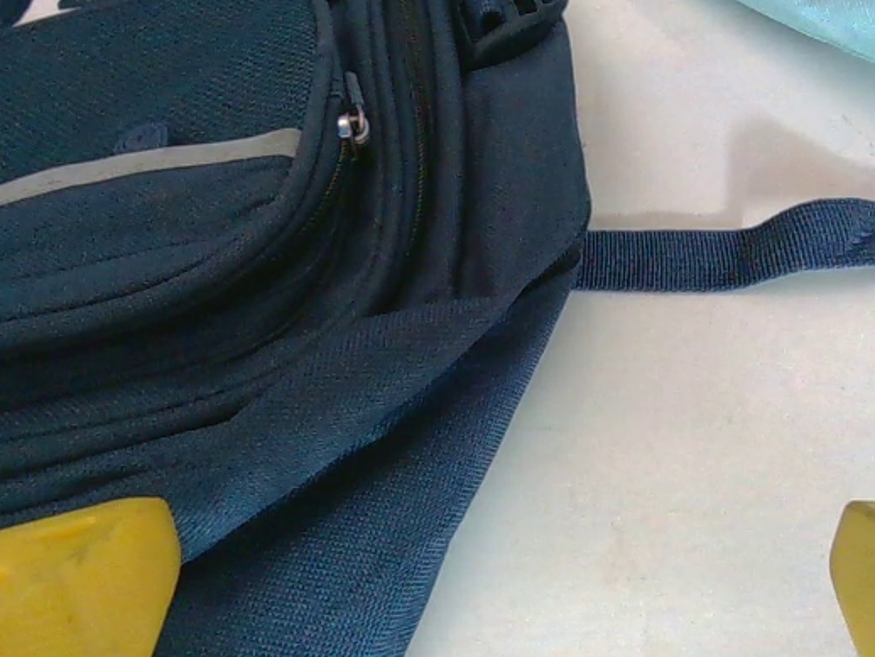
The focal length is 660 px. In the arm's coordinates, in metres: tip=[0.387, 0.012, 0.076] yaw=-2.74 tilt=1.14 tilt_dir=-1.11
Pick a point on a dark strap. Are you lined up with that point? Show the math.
Dark strap: pixel (820, 235)
Going straight down, the gripper lands at: (537, 637)
Offset right in the image ~ 0.083 m
Offset up in the image ~ 0.099 m
Image right, in the arm's axes = (cos(yaw), sin(yaw)) = (cos(-2.74), sin(-2.74)) = (-0.920, -0.391)
Image up, in the arm's axes = (-sin(yaw), cos(yaw)) = (0.391, -0.920)
Move = offset right * image right + offset up * image up = 0.083 * (-0.920, -0.391) + 0.099 * (0.391, -0.920) = (-0.038, -0.124) m
New position = tip + move = (0.387, 0.012) + (-0.038, -0.124) = (0.349, -0.112) m
Length of the move = sqrt((-0.038)**2 + (-0.124)**2) = 0.130 m
Lined up (within 0.02 m)? 0.130 >= 0.02, so no
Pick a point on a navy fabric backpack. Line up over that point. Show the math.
Navy fabric backpack: pixel (274, 249)
Going straight down, the gripper lands at: (537, 637)
Offset right in the image ~ -0.047 m
Offset up in the image ~ 0.059 m
Image right, in the arm's axes = (cos(yaw), sin(yaw)) = (cos(-2.74), sin(-2.74)) = (-0.920, -0.391)
Image up, in the arm's axes = (-sin(yaw), cos(yaw)) = (0.391, -0.920)
Move = offset right * image right + offset up * image up = -0.047 * (-0.920, -0.391) + 0.059 * (0.391, -0.920) = (0.066, -0.036) m
New position = tip + move = (0.387, 0.012) + (0.066, -0.036) = (0.453, -0.024) m
Length of the move = sqrt(0.066**2 + (-0.036)**2) = 0.075 m
Lined up already (within 0.02 m)? 0.075 >= 0.02, so no
